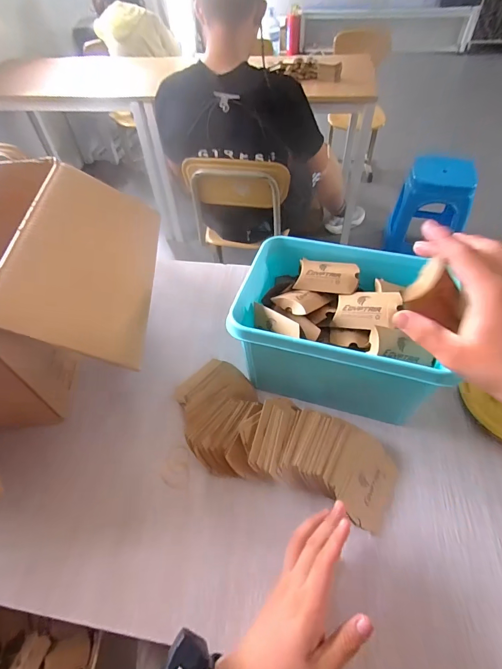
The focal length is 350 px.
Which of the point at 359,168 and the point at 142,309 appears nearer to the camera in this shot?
the point at 142,309

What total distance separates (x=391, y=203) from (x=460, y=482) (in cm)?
215.4

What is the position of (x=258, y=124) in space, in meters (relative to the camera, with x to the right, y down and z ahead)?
(0.022, -0.605, 1.005)

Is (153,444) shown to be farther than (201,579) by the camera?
Yes

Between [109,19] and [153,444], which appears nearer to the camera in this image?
[153,444]

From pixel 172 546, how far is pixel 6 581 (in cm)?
19.2

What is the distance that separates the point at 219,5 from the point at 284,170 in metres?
0.430

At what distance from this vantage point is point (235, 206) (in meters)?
1.202

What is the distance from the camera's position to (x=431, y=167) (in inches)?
59.80

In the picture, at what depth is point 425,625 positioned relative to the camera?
0.362 m

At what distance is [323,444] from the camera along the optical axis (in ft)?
1.465

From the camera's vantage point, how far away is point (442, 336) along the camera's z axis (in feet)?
0.909

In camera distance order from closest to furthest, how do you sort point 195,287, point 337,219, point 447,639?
point 447,639 < point 195,287 < point 337,219

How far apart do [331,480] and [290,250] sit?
0.323 metres

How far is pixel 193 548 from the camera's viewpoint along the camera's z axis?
1.350ft

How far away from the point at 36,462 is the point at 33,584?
0.141m

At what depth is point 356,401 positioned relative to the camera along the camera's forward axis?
505 millimetres

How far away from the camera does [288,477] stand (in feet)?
1.407

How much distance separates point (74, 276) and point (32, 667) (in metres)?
0.768

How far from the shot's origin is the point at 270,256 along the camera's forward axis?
0.526 m

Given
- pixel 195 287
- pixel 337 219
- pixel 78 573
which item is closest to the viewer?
pixel 78 573

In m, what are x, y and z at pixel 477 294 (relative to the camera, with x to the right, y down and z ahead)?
(0.170, -0.030, 0.262)

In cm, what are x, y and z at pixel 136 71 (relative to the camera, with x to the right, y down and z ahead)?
(-60.8, -139.0, 185.2)
